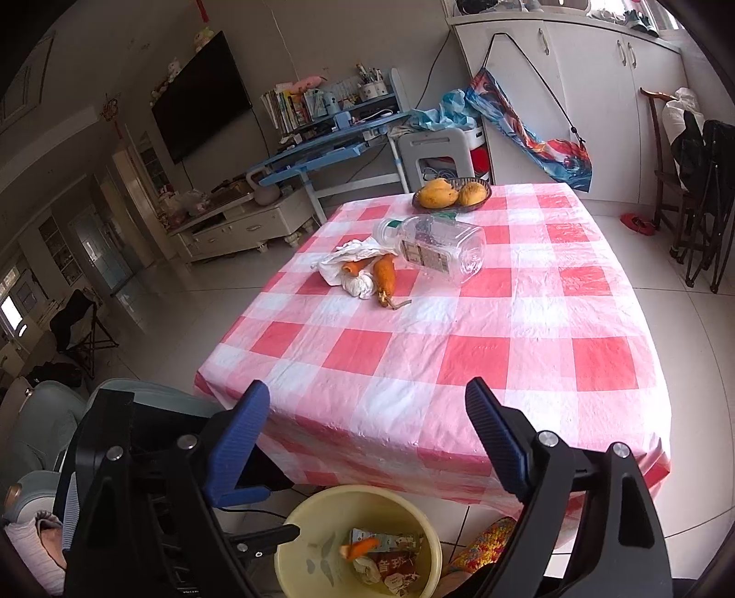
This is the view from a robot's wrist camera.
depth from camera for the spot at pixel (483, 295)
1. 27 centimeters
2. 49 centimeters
1. 27 centimeters
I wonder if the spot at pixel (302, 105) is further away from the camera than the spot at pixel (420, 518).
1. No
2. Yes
2. Yes
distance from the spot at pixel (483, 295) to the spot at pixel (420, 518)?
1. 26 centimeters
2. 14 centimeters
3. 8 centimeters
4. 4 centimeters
1. 26 centimeters
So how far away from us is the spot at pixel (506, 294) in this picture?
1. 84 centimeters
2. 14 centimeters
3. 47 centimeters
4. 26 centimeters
4. 26 centimeters
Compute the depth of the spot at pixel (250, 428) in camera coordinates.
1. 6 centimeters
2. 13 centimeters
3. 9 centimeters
3. 9 centimeters
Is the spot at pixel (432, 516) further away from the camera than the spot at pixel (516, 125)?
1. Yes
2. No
2. No
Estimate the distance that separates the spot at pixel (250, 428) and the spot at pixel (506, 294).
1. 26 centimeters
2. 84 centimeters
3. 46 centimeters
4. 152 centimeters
1. 26 centimeters
